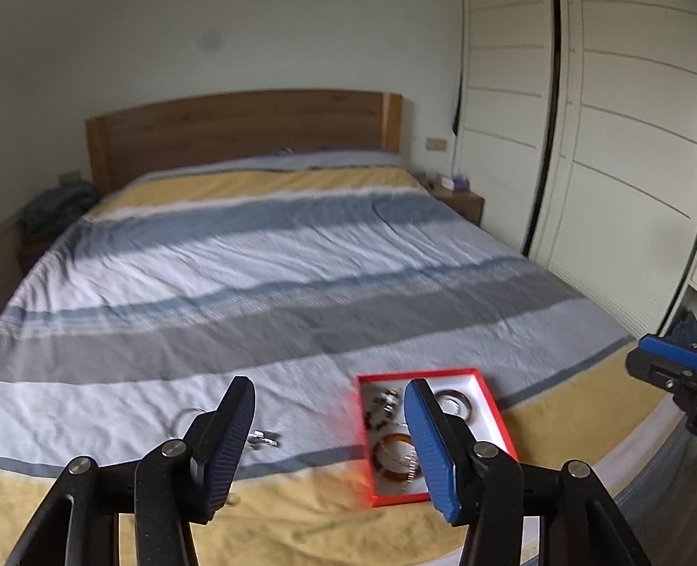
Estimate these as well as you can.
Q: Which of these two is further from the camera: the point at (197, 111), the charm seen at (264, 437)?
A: the point at (197, 111)
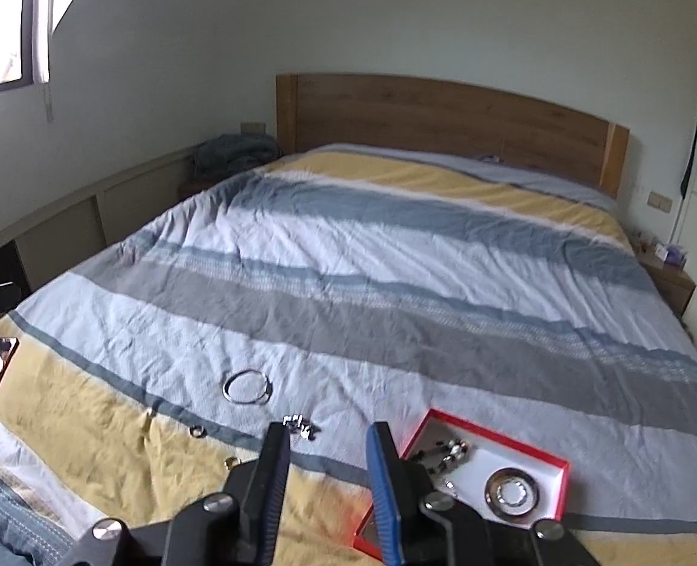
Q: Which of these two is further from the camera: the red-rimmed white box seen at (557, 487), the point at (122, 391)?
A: the point at (122, 391)
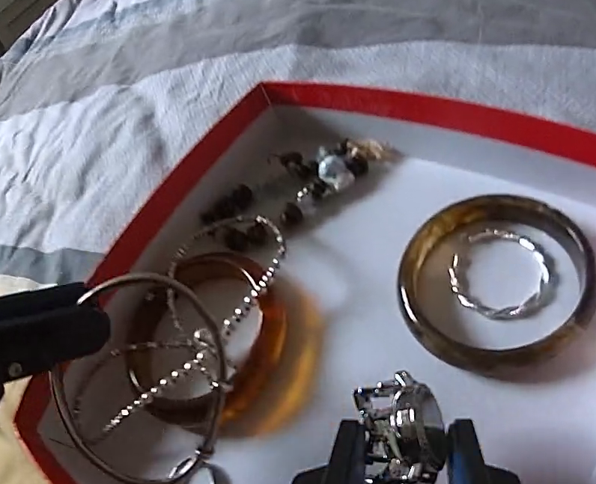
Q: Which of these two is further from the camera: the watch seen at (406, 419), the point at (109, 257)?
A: the point at (109, 257)
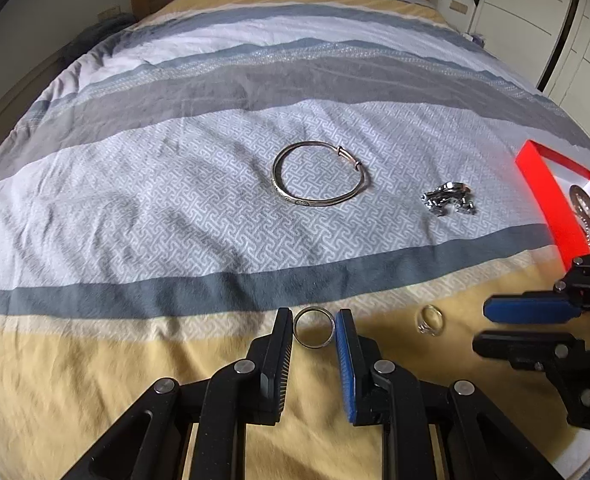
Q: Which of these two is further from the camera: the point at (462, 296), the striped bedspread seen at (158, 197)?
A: the striped bedspread seen at (158, 197)
